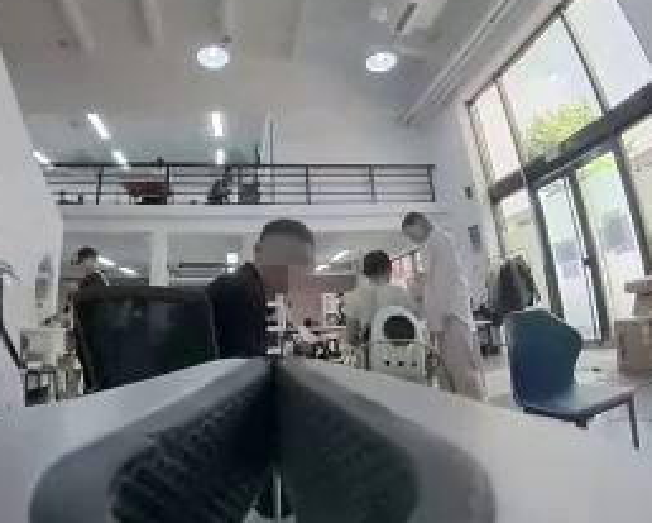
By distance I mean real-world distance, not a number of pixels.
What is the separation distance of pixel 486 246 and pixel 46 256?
262.72 inches

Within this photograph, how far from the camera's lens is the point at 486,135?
673.0 cm

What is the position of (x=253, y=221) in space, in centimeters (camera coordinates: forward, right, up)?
(681.1, -129.0, 70.5)

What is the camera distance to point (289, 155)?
7.535 metres

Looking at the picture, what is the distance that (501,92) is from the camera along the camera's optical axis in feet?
20.039

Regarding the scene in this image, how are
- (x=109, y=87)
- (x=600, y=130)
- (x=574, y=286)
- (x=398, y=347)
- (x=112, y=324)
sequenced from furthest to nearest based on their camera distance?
(x=109, y=87), (x=574, y=286), (x=600, y=130), (x=398, y=347), (x=112, y=324)

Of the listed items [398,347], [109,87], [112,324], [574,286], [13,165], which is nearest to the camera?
[112,324]

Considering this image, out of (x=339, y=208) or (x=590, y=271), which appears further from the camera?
(x=339, y=208)

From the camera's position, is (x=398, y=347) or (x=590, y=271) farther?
(x=590, y=271)

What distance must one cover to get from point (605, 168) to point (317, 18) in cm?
533.8

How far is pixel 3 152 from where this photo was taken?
8.888ft

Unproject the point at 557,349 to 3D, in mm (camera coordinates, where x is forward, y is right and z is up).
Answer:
(1877, 1169, -482)

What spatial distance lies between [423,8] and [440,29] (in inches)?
38.80

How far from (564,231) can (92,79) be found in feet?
29.247

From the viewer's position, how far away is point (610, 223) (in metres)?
4.553

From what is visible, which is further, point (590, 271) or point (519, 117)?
point (519, 117)

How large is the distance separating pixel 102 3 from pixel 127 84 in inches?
67.81

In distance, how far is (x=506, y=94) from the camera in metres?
6.042

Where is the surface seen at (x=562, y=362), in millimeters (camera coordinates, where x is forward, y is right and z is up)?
(1860, 1190, -546)

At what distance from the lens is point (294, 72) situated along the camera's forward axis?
754.3 centimetres

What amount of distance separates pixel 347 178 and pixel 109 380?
6.914m

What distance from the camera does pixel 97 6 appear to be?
5199 mm

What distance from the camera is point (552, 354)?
1.865 metres
